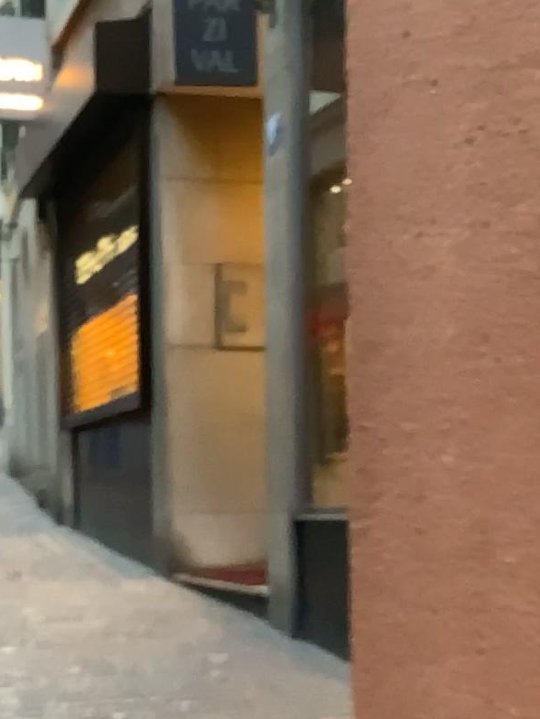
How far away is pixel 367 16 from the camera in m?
2.61

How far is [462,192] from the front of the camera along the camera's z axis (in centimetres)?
239

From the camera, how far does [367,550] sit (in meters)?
2.49

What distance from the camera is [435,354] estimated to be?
2425 mm

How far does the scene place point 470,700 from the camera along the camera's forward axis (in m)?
2.31

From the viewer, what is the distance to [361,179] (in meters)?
2.66

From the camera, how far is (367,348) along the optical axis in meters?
2.59

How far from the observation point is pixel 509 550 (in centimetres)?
216

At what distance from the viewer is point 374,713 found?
8.09ft
